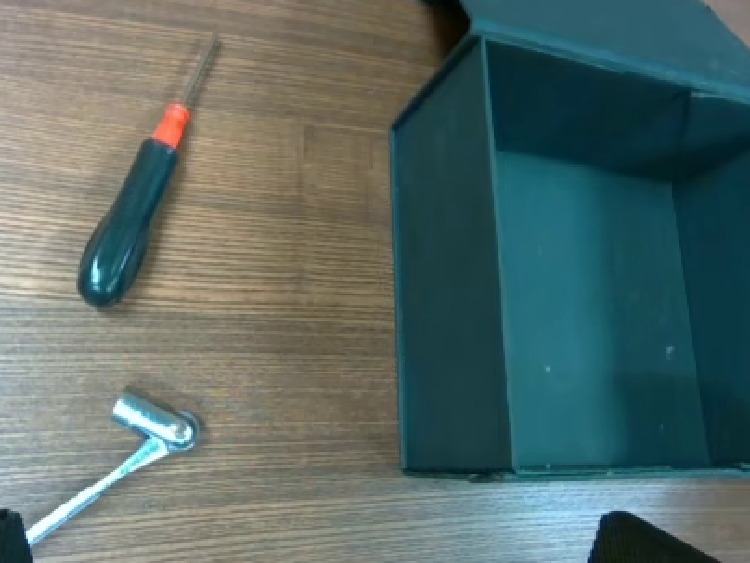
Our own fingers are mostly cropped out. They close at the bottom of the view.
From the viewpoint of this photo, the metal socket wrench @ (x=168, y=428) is 0.24 m away.
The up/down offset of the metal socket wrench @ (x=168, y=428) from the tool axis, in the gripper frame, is 0.07 m down.
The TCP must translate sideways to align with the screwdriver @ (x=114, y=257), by 0.08 m left.
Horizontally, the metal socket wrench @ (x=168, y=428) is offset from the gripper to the left.
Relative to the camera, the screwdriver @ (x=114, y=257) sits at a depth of 0.24 m.
